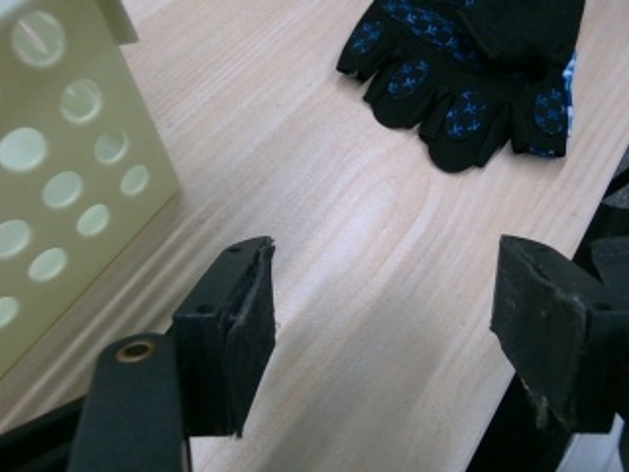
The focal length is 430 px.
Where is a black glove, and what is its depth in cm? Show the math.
Location: (470, 73)
Opposite edges: (370, 86), (571, 86)
Size in the image = 571 - 370 = 201 px
Real size ~ 7.4 cm
Distance = focal length * real size / size in the image = 430 * 7.4 / 201 = 15.8 cm
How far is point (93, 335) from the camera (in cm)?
12.0
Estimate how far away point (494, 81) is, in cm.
15.8
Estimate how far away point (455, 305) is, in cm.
13.0
